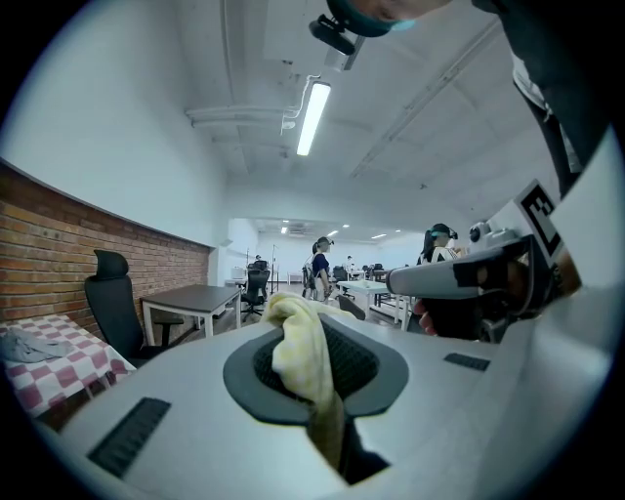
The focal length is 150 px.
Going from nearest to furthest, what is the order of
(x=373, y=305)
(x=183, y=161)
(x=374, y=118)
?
(x=183, y=161)
(x=374, y=118)
(x=373, y=305)

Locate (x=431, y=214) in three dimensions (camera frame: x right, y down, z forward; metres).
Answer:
(3.884, -1.022, 3.948)

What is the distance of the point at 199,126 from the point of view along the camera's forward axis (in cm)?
123.7

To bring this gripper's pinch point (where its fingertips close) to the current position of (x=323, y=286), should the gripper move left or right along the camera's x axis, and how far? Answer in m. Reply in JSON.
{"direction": "right", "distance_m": 0.179}

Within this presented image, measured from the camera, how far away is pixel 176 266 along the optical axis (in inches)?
58.43

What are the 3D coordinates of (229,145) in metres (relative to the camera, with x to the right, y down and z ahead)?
(-1.357, -1.676, 1.980)

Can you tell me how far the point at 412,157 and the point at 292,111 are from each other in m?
2.868

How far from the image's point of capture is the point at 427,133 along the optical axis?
187.0 cm

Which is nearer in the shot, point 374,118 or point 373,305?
point 374,118

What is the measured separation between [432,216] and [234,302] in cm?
643.5

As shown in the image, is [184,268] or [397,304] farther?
[397,304]

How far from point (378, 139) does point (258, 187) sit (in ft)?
8.380

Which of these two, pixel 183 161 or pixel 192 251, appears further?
pixel 192 251

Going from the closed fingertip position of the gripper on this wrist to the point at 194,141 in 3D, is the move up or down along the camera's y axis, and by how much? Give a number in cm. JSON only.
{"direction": "up", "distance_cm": 136.5}

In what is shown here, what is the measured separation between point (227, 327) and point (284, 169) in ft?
10.685

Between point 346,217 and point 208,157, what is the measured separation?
2.888 meters

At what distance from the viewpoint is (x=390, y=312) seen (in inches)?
116.99

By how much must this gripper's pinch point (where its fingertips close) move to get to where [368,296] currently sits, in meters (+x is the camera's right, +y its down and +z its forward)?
(1.006, 0.837, 2.312)

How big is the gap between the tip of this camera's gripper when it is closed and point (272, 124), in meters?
2.018

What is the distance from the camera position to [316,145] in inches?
98.07

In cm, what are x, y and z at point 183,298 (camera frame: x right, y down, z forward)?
(-129.7, 53.4, 117.4)

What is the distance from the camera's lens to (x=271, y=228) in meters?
5.162

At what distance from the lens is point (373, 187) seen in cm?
354.8

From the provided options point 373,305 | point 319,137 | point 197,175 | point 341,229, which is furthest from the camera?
point 341,229

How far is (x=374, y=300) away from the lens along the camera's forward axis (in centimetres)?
358.4

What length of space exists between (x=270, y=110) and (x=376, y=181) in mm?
3265

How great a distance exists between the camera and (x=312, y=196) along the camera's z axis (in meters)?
3.154
